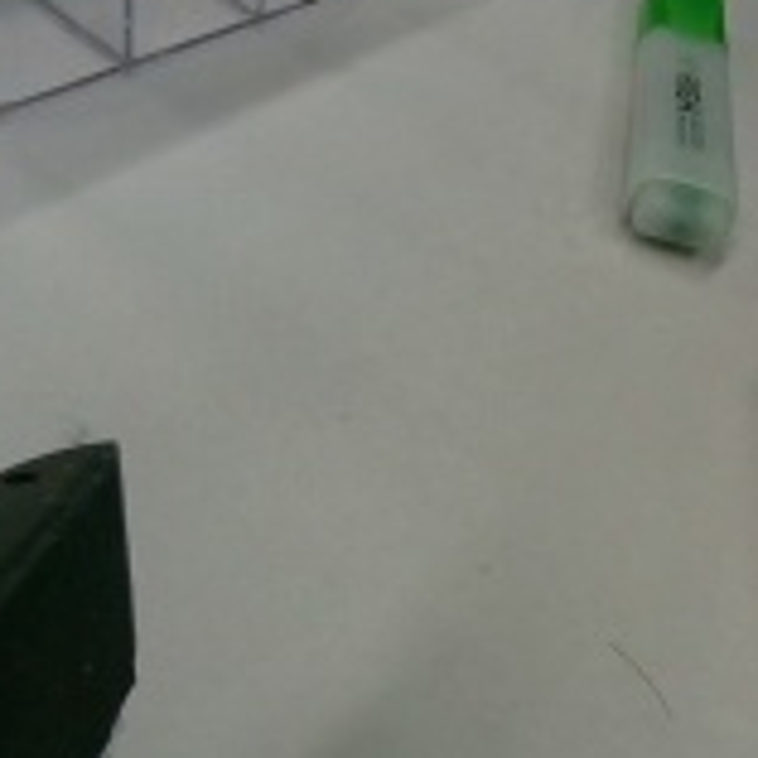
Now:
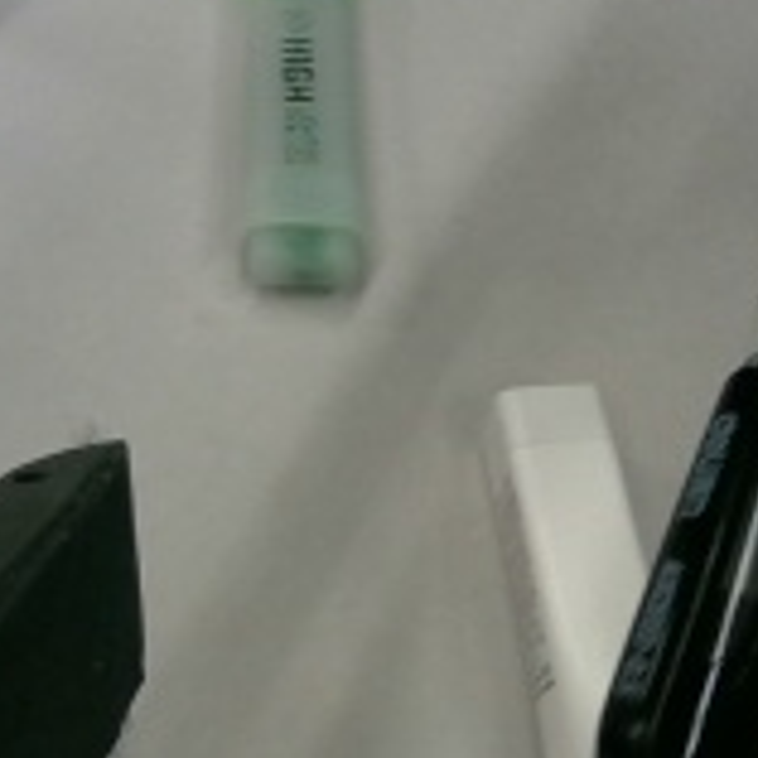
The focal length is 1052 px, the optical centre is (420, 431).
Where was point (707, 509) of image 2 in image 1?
moved
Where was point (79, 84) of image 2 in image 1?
[490, 73]
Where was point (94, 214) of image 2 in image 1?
[490, 154]
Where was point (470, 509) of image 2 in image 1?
out of view
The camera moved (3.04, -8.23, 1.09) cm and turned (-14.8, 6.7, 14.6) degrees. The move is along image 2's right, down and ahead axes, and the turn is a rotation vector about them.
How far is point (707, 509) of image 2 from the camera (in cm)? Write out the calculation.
Same point in image 1: it moved, so can't triangulate
Depth ~ 10.2 cm
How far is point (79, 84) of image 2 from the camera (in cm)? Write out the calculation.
Same point in image 1: (490, 73)
Lens distortion: small
Corrected for the turn = (490, 73) rotated by (14.8, -6.7, -14.6) degrees = (225, -258)
Disparity in y = -258 - 84 = -342 px
Pixels from centre = -258 - 431 = -689 px
Depth = (focal length * move down - pixels from centre * move ahead) / disparity = (1052 * (-8.23) - (-689) * 1.09) / (-342) = (-8657.96 - (-751.01)) / (-342) = -7906.95 / (-342) = 23.1 cm
